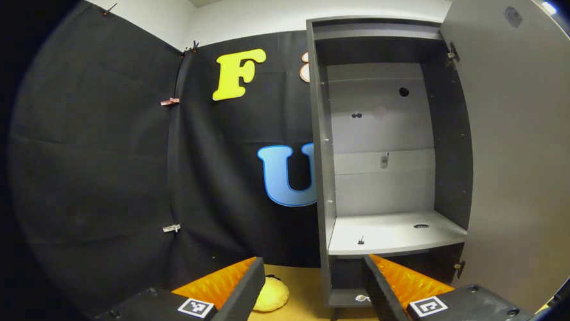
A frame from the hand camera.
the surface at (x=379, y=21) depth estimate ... 0.393 metres.
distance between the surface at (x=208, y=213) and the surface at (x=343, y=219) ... 0.686 metres.
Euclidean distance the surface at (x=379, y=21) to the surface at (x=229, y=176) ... 0.916 metres.
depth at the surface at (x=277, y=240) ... 0.907 metres.
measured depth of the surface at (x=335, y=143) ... 0.662 metres.
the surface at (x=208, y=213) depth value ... 0.972 metres.
